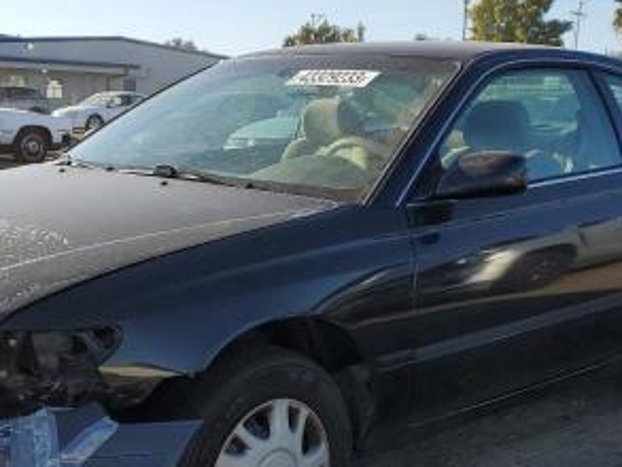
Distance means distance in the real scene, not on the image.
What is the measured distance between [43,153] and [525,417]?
16.2m

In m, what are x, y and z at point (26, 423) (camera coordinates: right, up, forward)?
(-0.66, -0.44, 2.33)

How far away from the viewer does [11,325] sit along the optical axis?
2.38 meters

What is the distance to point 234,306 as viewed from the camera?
2.74 meters

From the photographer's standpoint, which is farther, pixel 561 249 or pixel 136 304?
pixel 561 249

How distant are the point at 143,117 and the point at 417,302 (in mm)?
1626

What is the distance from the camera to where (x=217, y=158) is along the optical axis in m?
3.72

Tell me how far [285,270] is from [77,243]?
586 millimetres

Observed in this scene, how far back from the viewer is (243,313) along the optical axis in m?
2.76

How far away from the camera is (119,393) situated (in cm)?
251

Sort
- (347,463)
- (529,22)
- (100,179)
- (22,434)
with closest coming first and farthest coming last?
1. (22,434)
2. (347,463)
3. (100,179)
4. (529,22)

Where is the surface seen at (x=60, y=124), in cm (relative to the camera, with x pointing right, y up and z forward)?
(-490, 214, 2006)

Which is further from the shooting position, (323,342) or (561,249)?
(561,249)

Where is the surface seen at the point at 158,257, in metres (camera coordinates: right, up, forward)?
(-0.40, -0.06, 2.71)

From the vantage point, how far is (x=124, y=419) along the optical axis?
2.52 meters

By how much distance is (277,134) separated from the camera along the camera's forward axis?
3.75 meters

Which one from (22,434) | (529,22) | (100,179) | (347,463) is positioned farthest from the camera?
(529,22)

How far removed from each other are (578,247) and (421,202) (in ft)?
2.88

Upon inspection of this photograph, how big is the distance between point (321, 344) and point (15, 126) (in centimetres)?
1706

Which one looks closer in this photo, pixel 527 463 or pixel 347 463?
pixel 347 463

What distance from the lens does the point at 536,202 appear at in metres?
3.79

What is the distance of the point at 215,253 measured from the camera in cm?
281

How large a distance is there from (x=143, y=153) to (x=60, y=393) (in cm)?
167
